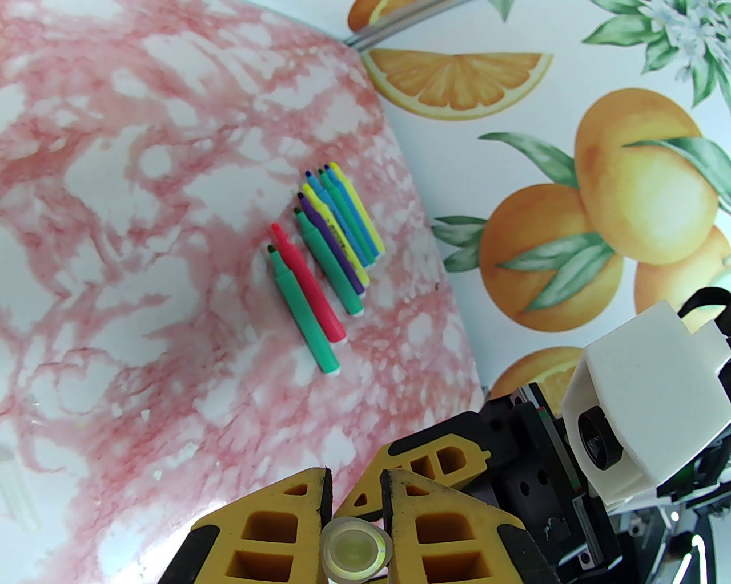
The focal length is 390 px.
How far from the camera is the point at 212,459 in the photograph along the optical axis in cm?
21.9

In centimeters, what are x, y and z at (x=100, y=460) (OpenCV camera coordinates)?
(-13.7, 8.9, 15.7)

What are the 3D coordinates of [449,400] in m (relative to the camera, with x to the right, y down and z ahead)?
(0.140, 0.157, 0.549)

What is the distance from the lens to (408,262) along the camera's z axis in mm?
537

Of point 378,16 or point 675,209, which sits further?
point 378,16

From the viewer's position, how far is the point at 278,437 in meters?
0.27

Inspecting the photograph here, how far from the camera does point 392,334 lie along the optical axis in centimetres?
44.9

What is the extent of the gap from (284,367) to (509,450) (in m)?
0.20

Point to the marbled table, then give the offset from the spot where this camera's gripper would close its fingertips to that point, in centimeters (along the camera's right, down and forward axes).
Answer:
(113, 286), offset (-13.6, -5.0, 10.0)

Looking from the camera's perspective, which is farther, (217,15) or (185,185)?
(217,15)

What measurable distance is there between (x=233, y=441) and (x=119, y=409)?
0.280 ft

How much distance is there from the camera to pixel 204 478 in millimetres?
209

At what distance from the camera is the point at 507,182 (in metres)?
0.60

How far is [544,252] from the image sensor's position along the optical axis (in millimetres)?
605

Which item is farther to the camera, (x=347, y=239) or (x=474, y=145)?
(x=474, y=145)

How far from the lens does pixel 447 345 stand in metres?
0.59

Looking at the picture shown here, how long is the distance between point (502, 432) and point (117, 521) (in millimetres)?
203

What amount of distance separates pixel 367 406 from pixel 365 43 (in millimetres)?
626
